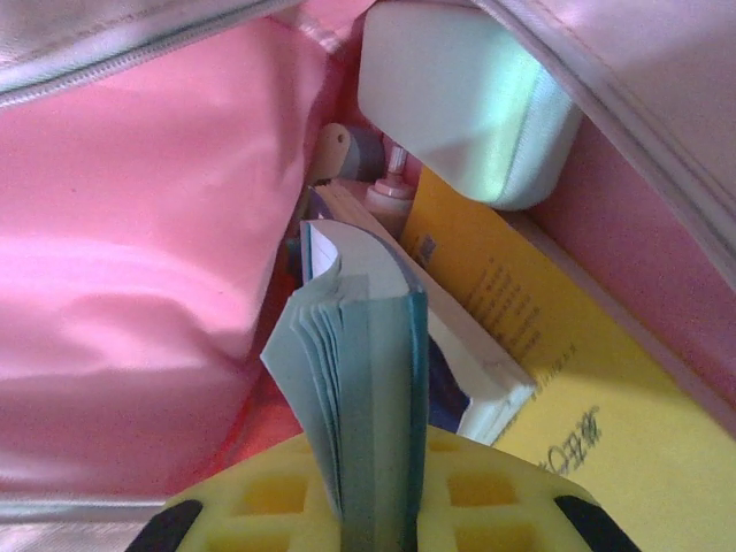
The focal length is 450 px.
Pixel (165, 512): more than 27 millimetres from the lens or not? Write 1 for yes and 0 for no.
1
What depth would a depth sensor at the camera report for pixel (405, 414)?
63 millimetres
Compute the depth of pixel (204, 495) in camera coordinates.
65 millimetres
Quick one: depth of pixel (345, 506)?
59 millimetres
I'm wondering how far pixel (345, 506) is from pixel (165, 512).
25 millimetres
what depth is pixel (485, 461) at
74 millimetres
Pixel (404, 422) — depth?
62 millimetres
